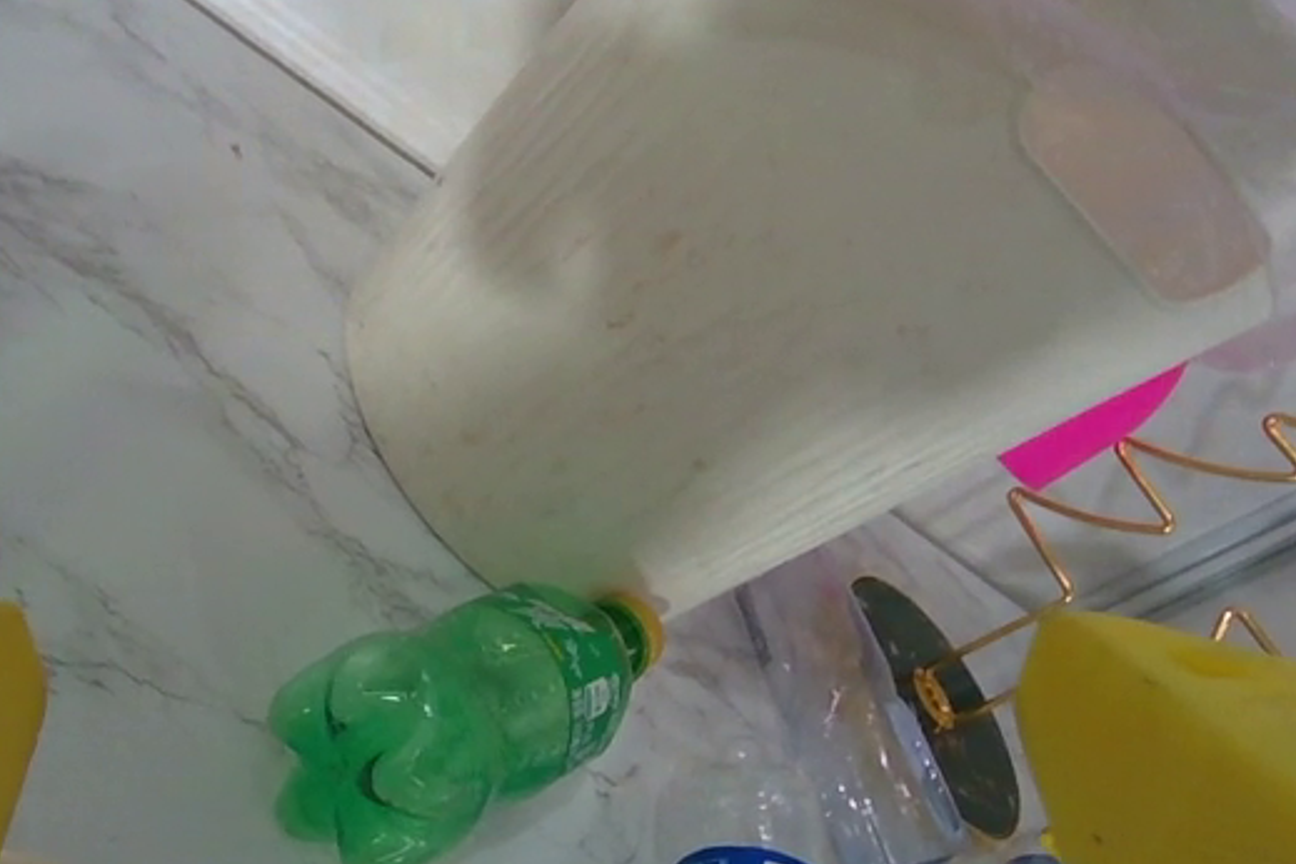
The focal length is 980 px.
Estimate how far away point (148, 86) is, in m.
0.428
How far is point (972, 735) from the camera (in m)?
0.558
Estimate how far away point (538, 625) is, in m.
0.300
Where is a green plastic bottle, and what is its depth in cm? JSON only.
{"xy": [413, 730], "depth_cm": 25.1}
